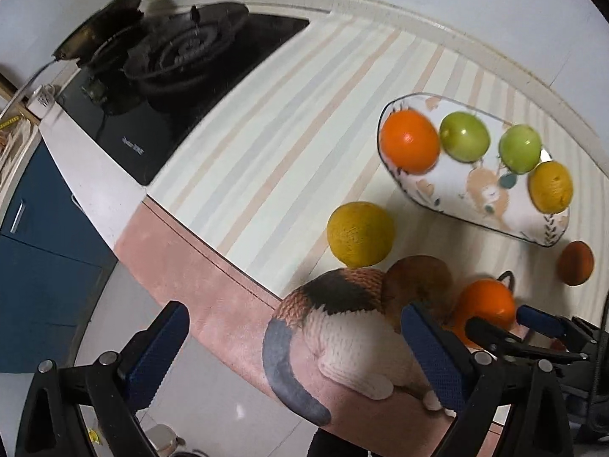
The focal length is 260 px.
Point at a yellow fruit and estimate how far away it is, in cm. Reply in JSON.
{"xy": [360, 230], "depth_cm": 19.3}
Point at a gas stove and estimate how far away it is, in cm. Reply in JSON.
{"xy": [208, 47], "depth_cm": 33.8}
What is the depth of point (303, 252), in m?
0.247
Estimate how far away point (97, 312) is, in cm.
108.3
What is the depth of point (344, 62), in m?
0.319
